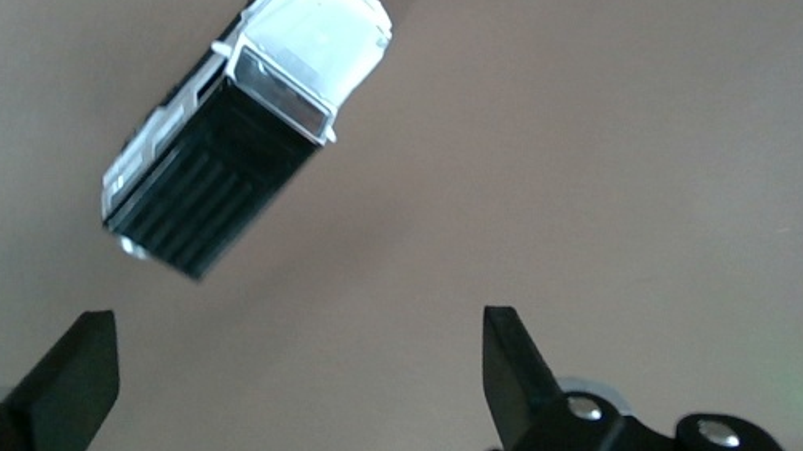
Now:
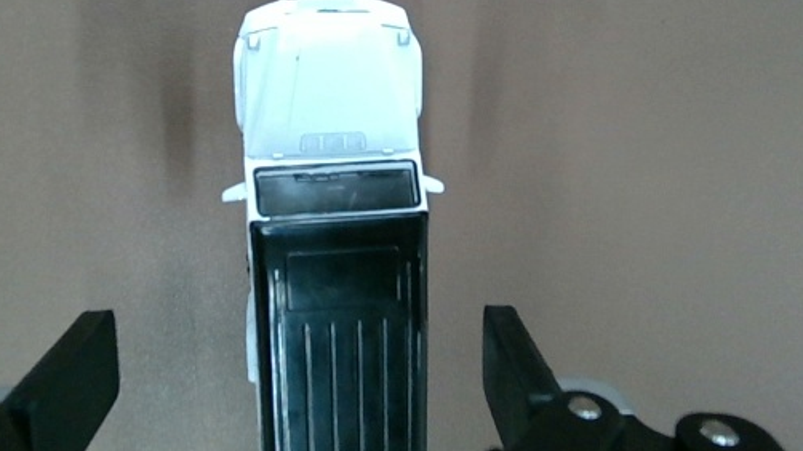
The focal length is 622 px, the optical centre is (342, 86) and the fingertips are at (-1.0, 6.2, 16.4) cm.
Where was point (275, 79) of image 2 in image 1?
[296, 6]
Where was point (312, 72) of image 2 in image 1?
[320, 18]
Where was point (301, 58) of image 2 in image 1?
[321, 6]
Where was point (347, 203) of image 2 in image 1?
[282, 106]
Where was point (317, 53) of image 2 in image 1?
[331, 10]
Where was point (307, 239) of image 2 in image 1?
[250, 107]
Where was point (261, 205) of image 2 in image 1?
[236, 69]
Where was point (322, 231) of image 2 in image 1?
[261, 109]
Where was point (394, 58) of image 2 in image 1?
[368, 49]
